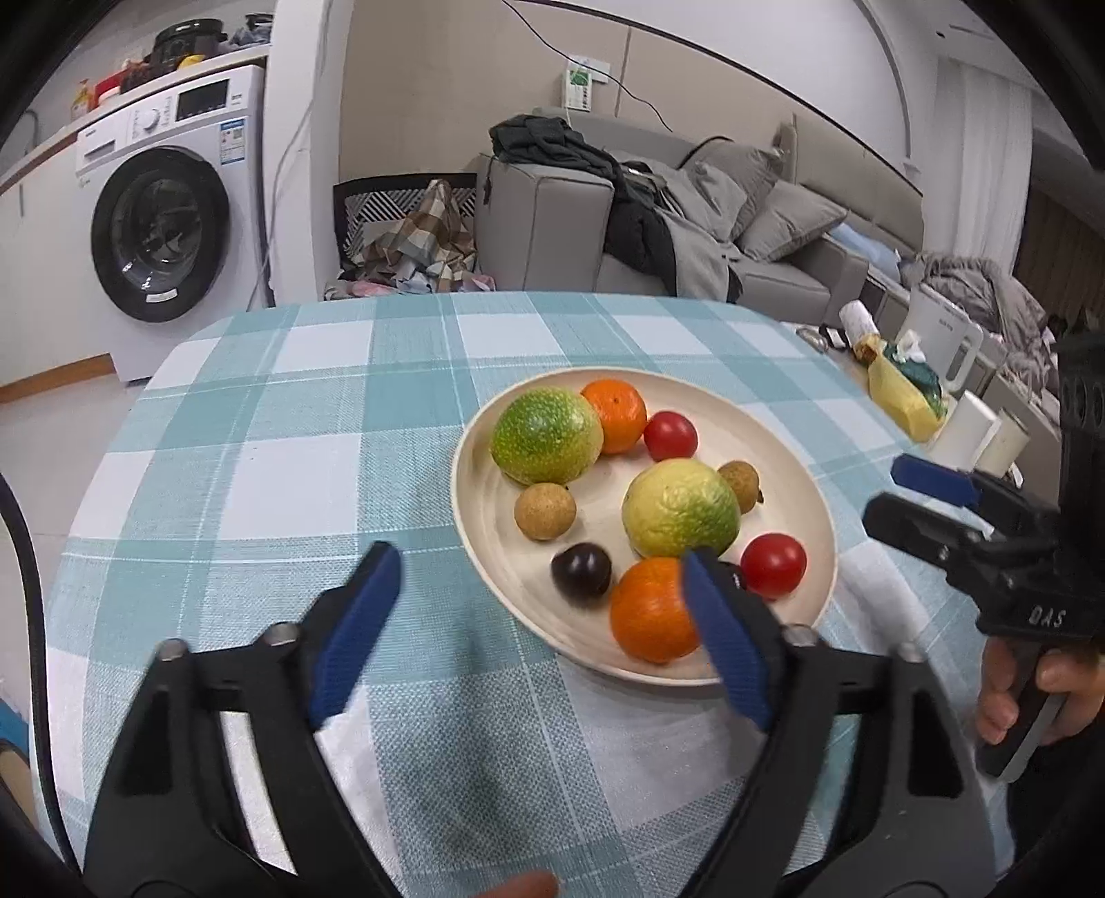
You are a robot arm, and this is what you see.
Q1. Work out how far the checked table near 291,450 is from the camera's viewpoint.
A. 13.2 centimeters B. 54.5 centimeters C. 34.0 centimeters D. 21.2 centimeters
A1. D

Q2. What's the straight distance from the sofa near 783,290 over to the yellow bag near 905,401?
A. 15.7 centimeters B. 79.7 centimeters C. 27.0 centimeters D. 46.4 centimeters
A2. B

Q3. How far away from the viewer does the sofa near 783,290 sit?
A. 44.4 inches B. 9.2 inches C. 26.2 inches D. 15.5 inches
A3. A

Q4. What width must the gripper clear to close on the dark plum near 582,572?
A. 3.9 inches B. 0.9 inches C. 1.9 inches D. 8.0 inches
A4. B

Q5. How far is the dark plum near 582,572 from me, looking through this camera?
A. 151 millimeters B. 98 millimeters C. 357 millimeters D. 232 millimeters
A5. A

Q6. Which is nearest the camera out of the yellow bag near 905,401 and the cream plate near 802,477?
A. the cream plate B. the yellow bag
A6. A

